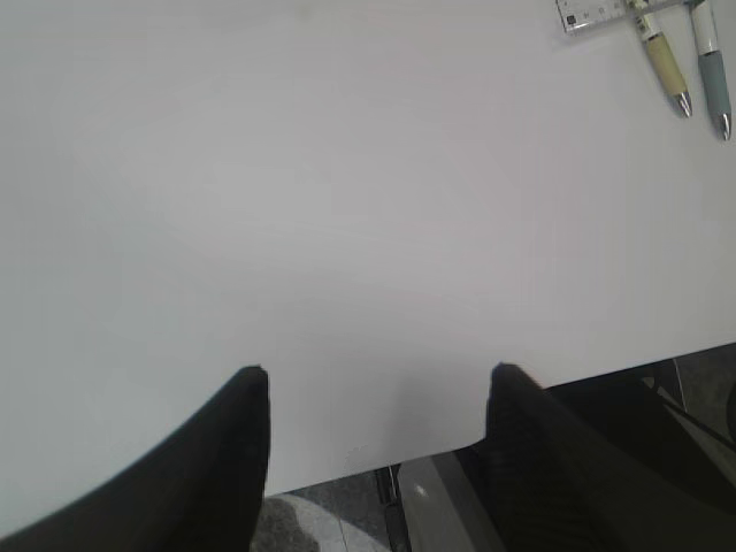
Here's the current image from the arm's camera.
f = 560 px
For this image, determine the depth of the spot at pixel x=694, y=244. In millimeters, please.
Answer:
363 mm
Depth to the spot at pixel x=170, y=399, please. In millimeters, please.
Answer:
346 mm
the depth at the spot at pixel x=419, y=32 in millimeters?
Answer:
352 mm
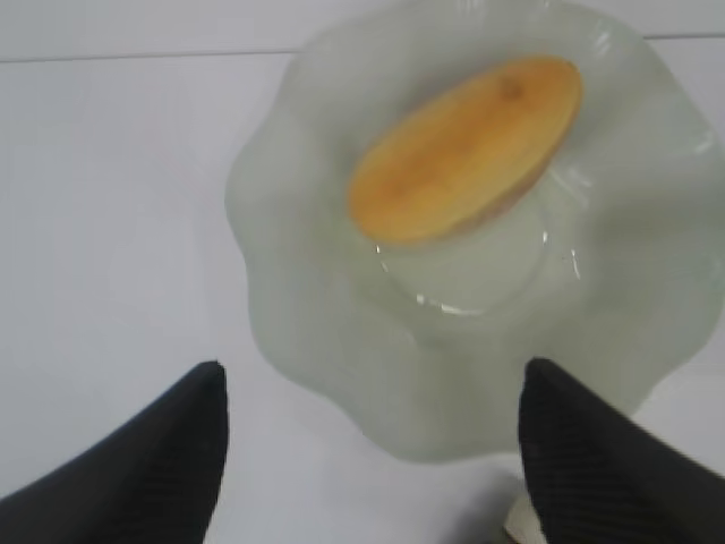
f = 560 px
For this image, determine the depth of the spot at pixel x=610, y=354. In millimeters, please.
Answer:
254 mm
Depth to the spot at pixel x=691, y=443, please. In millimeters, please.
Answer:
283 mm
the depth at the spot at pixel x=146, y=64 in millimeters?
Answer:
309 mm
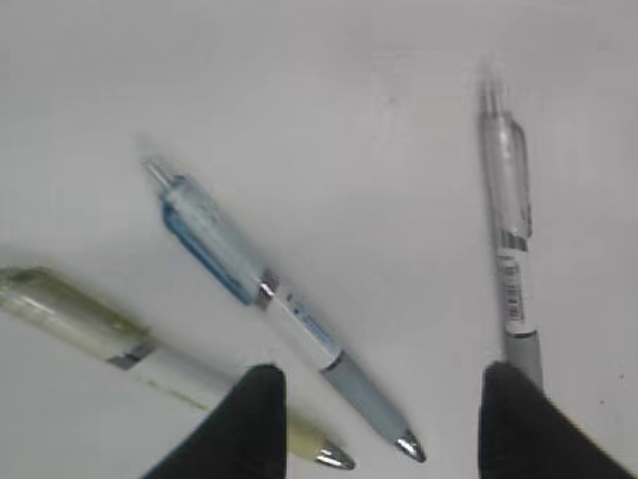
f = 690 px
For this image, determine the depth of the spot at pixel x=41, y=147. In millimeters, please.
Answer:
233 mm
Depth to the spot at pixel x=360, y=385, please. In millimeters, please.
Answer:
253 mm
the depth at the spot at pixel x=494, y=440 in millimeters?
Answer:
106 mm
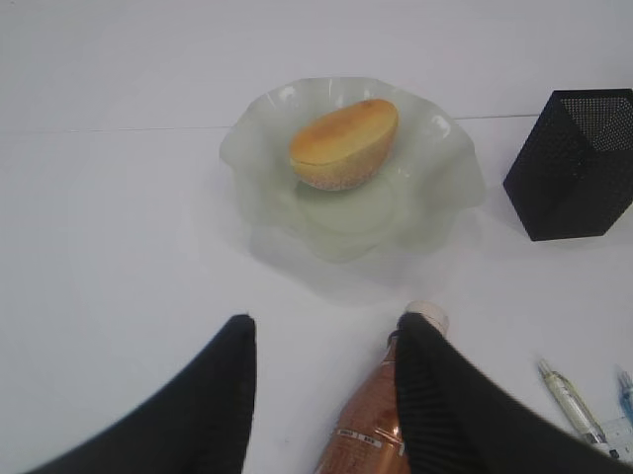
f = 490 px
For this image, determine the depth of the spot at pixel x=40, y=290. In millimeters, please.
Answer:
368 mm
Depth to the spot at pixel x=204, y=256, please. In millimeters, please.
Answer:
397 mm
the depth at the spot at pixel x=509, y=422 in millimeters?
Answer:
74 mm
